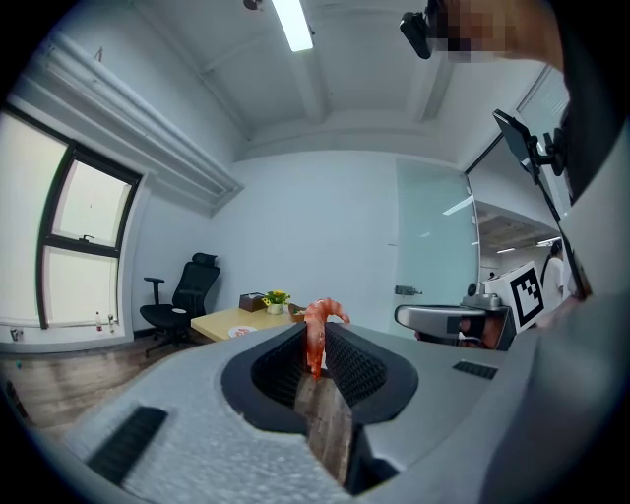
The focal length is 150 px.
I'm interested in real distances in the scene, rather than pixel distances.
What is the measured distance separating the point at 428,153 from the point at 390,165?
0.679 m

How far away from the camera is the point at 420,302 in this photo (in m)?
1.120

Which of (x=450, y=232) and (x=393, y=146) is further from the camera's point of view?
(x=393, y=146)

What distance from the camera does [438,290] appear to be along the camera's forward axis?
3.605ft

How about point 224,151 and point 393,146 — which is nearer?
point 393,146

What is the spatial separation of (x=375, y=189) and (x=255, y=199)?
55.58 inches

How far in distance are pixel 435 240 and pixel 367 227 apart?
2.208 ft

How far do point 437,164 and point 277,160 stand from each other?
1.954m

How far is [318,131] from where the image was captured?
71.92 inches

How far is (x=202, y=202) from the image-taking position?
68.03 inches

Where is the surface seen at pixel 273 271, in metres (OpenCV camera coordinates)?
(-0.435, 0.229, 1.545)

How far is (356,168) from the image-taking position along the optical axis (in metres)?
1.482

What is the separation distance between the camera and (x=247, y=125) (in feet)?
6.487

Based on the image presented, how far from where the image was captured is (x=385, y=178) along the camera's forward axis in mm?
1391

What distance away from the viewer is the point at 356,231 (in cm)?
139.3

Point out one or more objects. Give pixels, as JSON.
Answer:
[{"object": "orange-pink shrimp", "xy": [317, 335]}, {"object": "plate", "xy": [239, 332]}]

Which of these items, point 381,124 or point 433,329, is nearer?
point 433,329

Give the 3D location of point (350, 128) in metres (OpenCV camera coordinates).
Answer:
(0.519, -1.707, 1.708)
